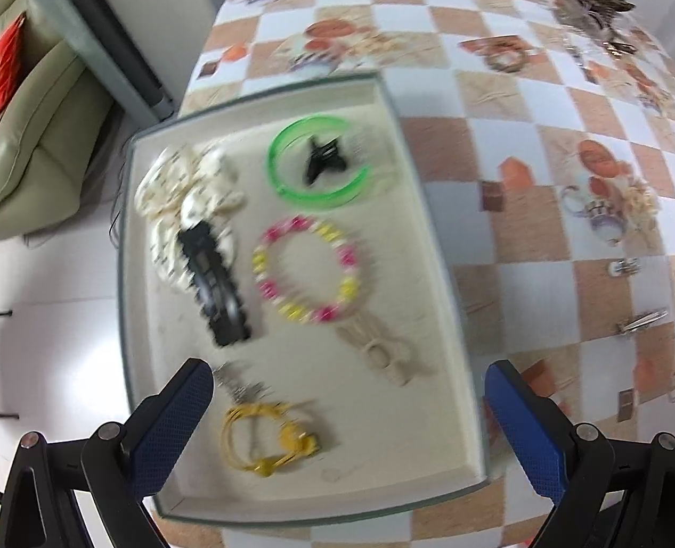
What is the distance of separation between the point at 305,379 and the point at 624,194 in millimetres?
317

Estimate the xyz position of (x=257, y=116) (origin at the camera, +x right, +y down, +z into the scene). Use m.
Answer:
(-0.066, -0.127, 0.240)

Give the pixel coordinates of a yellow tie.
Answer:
[266, 434]

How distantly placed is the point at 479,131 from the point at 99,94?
115.9 cm

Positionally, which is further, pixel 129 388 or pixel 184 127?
pixel 184 127

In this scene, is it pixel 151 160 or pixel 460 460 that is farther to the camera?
pixel 151 160

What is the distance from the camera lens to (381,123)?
0.24 m

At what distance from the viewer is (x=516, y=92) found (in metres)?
0.24

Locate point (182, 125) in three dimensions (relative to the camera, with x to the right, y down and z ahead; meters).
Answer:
(-0.127, -0.119, 0.226)

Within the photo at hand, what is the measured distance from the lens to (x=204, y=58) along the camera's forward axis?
286 mm

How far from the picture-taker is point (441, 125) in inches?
9.45

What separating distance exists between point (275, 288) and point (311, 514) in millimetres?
145

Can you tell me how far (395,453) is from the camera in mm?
184

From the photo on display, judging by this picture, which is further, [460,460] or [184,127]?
[184,127]

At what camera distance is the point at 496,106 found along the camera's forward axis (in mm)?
241

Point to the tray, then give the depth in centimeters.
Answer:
(411, 276), 21.0 centimeters

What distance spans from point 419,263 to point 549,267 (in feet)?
0.33

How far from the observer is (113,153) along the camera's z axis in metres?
0.97

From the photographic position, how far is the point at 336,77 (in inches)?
8.60
